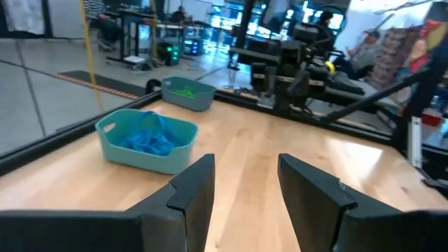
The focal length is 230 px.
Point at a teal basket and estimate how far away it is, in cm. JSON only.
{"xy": [185, 93], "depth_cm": 67.3}
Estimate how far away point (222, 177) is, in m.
0.393
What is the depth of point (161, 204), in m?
0.061
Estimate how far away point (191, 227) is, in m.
0.065
